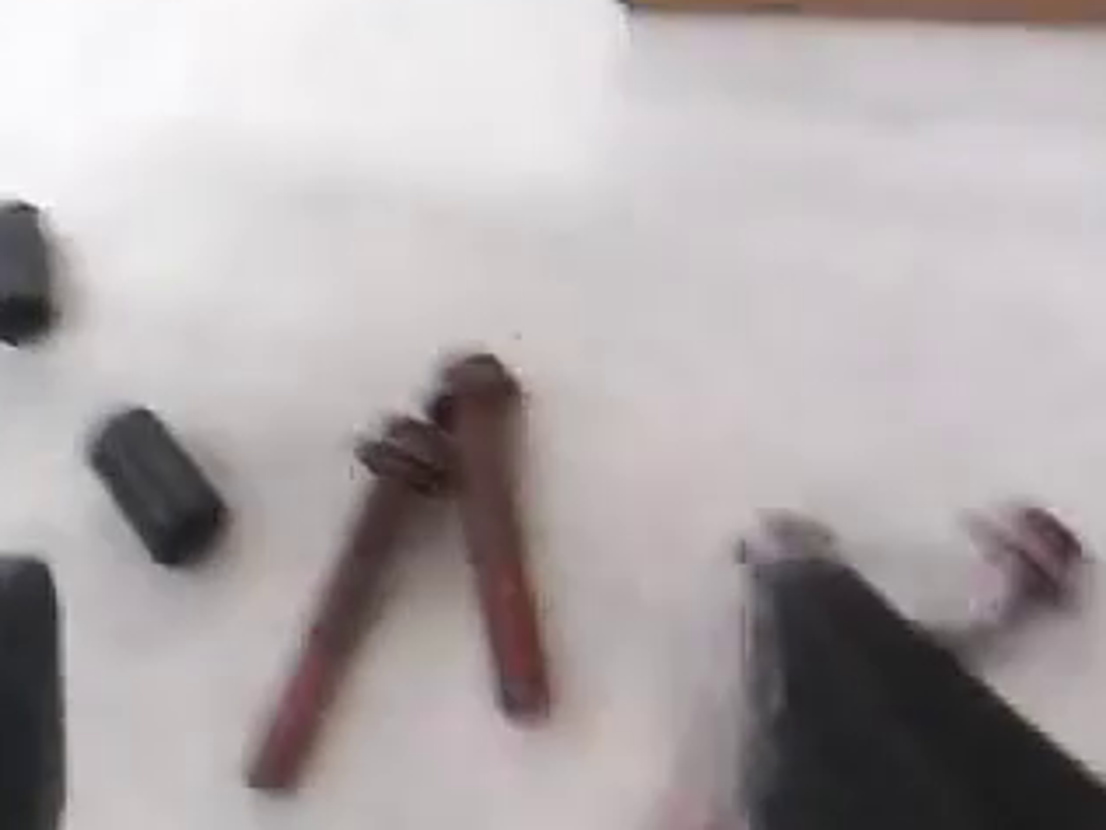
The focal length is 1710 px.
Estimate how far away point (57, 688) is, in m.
0.118
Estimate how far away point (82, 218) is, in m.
0.419
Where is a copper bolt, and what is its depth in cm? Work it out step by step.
Position in the image: (404, 460)
Opposite edges: (249, 777), (424, 423)
Apparent span = √((424 − 249)² + (777 − 423)²) = 395 px
Actual span ≈ 7.3 cm
Distance = focal length × actual span / apparent span = 1710 × 7.3 / 395 = 31.6 cm
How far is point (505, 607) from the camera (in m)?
0.306
